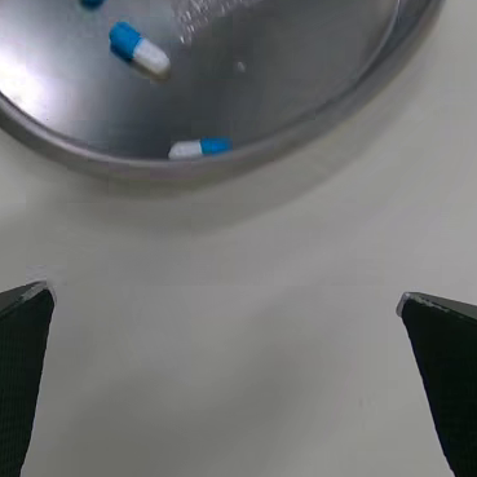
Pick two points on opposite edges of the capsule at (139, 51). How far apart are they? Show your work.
Physical size: about 2.2 cm
Edge pixels: (112, 31), (167, 73)
Size in pixels = sqrt((167 - 112)^2 + (73 - 31)^2) = 69 px
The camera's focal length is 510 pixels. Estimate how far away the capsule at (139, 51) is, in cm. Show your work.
Distance from the camera = focal length * physical size / size in pixels = 510 * 2.2 / 69 = 16.3 cm
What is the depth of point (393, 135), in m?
0.175
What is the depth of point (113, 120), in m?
0.158
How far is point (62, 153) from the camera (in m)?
0.132
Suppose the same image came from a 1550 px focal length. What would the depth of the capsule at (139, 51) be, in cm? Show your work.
Distance from the camera = focal length * physical size / size in pixels = 1550 * 2.2 / 69 = 49.4 cm
